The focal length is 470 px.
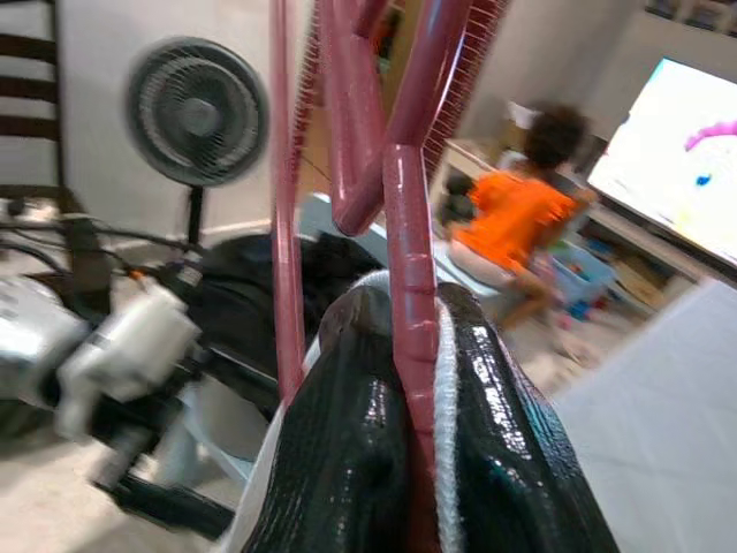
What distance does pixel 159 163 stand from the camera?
33.75 inches

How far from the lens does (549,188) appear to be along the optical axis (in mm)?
1358

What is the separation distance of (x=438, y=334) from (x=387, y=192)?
24 mm

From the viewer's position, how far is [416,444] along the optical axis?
62mm

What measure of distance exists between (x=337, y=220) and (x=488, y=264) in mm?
1351

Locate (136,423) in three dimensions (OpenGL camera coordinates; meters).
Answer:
(-0.129, -0.084, -0.257)

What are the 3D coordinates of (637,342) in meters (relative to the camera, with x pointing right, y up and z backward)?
(0.345, -0.091, -0.595)

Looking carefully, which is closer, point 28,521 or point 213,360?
point 213,360

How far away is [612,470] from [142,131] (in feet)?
2.856

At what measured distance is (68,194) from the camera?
3.296 feet

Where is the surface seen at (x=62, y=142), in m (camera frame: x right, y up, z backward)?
(-0.662, 0.280, -0.997)

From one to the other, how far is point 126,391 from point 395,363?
0.230m

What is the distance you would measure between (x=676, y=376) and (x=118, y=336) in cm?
60.8

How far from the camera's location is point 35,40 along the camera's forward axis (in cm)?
91.2

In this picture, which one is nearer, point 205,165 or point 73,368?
point 73,368

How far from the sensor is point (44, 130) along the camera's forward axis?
0.979m

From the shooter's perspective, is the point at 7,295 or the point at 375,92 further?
the point at 7,295

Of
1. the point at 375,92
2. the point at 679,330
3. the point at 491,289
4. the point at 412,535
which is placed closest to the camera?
the point at 412,535

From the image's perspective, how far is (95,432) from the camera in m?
0.253

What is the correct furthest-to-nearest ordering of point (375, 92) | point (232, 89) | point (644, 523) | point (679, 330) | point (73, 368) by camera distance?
point (232, 89) → point (679, 330) → point (644, 523) → point (73, 368) → point (375, 92)

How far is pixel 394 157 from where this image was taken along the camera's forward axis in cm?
7.5

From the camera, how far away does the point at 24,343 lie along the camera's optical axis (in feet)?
0.808
